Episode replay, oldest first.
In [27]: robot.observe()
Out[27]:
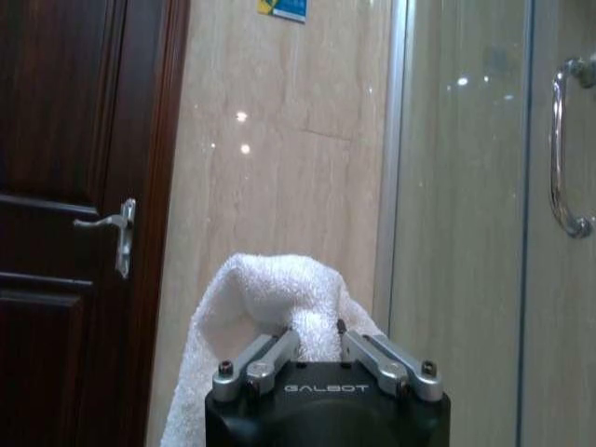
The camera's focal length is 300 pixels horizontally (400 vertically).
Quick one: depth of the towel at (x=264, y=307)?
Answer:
Approximately 18.8 centimetres.
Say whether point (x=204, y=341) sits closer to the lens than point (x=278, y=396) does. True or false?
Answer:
False.
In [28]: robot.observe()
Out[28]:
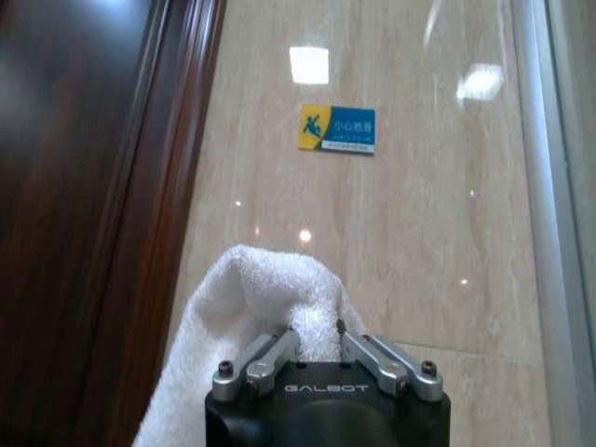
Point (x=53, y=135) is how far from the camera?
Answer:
Approximately 62.0 centimetres.
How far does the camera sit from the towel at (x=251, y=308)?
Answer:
Approximately 18.7 centimetres.
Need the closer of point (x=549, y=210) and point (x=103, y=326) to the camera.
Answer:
Point (x=549, y=210).
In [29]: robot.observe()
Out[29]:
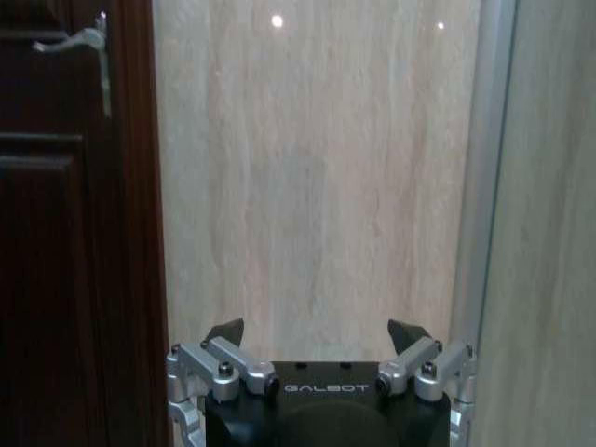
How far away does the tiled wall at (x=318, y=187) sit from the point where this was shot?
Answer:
Approximately 50.0 centimetres.
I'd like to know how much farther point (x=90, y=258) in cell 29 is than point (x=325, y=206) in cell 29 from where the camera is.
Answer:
Approximately 10.4 centimetres.
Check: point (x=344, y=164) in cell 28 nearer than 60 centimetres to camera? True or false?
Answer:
True.
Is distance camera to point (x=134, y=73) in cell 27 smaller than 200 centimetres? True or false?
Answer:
True.
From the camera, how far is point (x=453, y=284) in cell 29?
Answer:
Approximately 52.3 centimetres.
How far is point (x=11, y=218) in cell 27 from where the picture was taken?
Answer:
Approximately 72.3 centimetres.
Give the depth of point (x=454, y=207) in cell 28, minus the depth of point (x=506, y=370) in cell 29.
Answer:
-7.6 centimetres.
